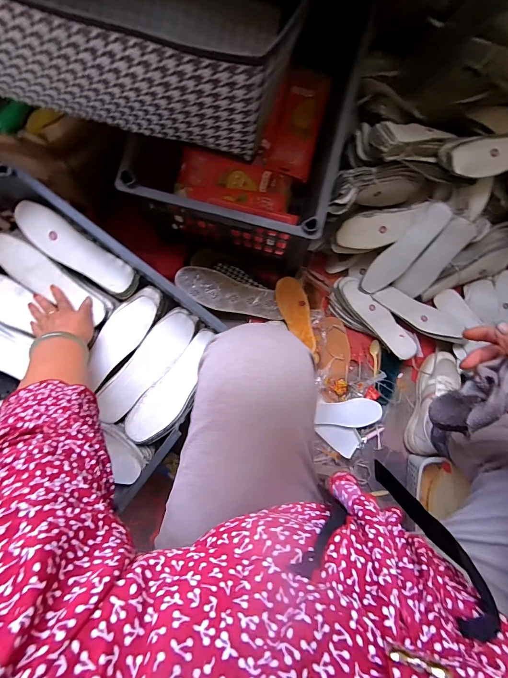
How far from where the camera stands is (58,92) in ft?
1.418

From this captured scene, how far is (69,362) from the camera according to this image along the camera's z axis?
46.0 cm

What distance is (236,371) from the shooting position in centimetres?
29.2

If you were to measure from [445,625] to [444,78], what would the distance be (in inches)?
35.13

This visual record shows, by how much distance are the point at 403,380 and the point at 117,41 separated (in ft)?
2.602

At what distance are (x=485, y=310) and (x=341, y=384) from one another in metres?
0.382

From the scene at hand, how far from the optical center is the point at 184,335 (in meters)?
0.564

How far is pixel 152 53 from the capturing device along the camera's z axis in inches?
13.69

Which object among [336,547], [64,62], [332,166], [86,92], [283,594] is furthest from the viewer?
[332,166]

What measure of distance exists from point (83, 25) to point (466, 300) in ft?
2.759

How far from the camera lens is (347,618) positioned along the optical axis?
6.84 inches

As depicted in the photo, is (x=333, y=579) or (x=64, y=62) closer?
(x=333, y=579)

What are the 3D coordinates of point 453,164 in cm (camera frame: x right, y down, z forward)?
(38.5, -33.6, 61.1)

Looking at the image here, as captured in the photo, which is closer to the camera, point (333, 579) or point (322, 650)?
point (322, 650)

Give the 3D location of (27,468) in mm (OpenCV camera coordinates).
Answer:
(-179, 102, 250)

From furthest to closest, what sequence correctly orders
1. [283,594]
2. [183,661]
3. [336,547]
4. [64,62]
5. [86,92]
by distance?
[86,92] > [64,62] > [336,547] > [283,594] > [183,661]

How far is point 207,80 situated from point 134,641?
497mm

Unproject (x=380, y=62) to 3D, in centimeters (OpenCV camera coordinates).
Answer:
(27.6, -60.1, 69.0)

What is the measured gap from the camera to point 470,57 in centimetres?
63.2

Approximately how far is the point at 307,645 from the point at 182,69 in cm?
51.0

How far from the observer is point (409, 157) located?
612 millimetres

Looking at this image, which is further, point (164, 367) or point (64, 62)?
point (164, 367)

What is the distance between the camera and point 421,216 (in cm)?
66.3
